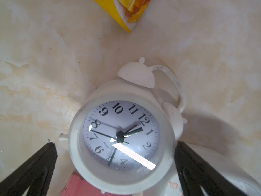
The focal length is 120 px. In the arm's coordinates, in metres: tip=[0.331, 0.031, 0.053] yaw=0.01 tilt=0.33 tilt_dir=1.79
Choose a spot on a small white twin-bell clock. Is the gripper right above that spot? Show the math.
Small white twin-bell clock: at (121, 139)
Where the gripper would land: (114, 140)
Error right in the picture ~ 0.006 m
Error up in the picture ~ 0.002 m
Picture right, in the arm's axes = (cos(yaw), sin(yaw)) = (cos(0.01), sin(0.01)) = (1.000, 0.010)
Picture up, in the arm's axes = (-sin(yaw), cos(yaw)) = (-0.010, 1.000)
Move = error right * picture right + error up * picture up = 0.006 * (1.000, 0.010) + 0.002 * (-0.010, 1.000) = (0.006, 0.002) m
Goal = tip + move = (0.331, 0.031) + (0.006, 0.002) = (0.337, 0.033) m
Distance to move = sqrt(0.006**2 + 0.002**2) = 0.006 m
Lined up (within 0.02 m)? 0.006 < 0.02, so yes
